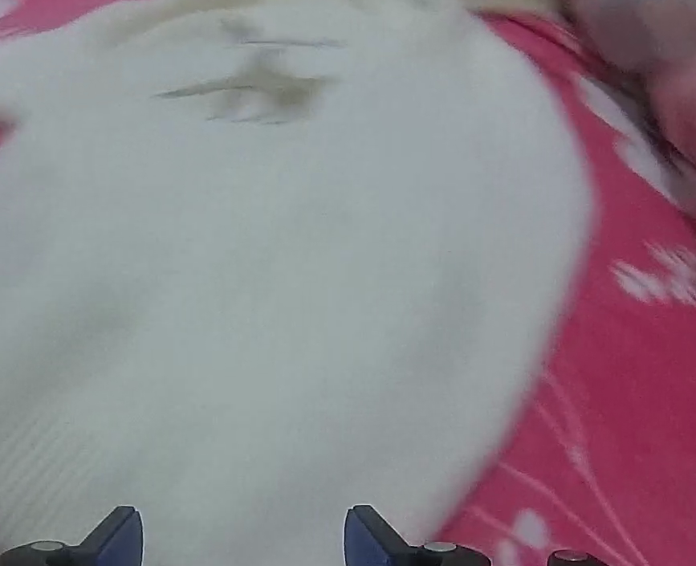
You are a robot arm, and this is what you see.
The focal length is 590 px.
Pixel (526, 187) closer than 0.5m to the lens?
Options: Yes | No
Yes
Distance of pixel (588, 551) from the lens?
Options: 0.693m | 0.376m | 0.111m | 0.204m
0.204m
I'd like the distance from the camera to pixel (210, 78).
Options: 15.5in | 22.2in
15.5in
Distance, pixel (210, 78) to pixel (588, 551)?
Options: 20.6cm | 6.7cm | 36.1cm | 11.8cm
36.1cm
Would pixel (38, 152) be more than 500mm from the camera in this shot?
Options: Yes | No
No
